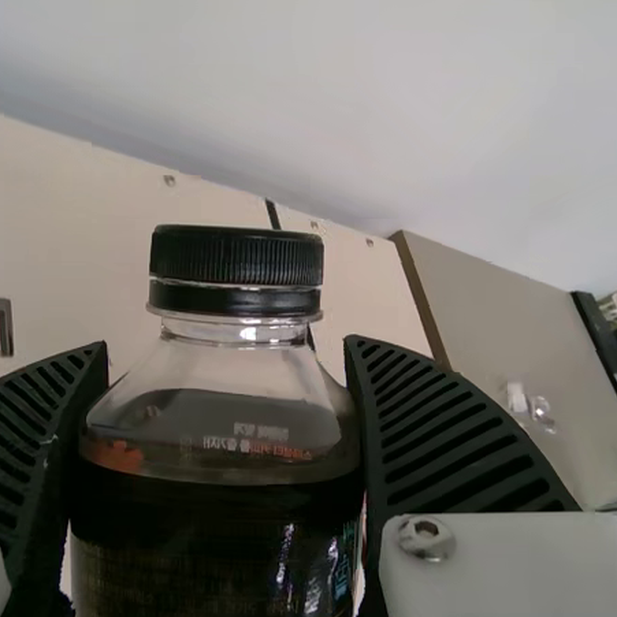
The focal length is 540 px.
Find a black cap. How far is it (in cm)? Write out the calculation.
Location: (281, 263)
Edge pixels: (232, 315), (239, 229)
Span in the image = sqrt((239 - 232)^2 + (315 - 229)^2) = 86 px
Actual span: about 1.6 cm
Distance = focal length * actual span / span in the image = 540 * 1.6 / 86 = 10.0 cm
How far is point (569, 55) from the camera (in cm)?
56.2
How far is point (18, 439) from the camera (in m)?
0.090
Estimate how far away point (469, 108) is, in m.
0.624
